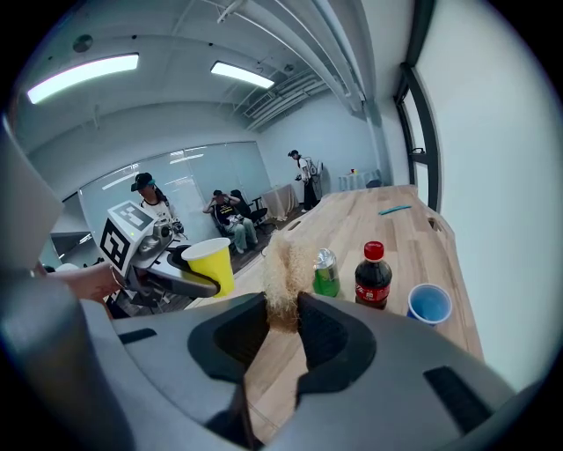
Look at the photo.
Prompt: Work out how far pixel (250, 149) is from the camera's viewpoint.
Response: approximately 3.43 m

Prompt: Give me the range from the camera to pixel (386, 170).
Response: approximately 1.99 m

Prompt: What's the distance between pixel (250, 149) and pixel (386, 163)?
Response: approximately 3.37 m

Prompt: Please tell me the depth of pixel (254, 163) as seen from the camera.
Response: approximately 3.55 m

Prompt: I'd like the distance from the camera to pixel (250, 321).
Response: approximately 0.08 m

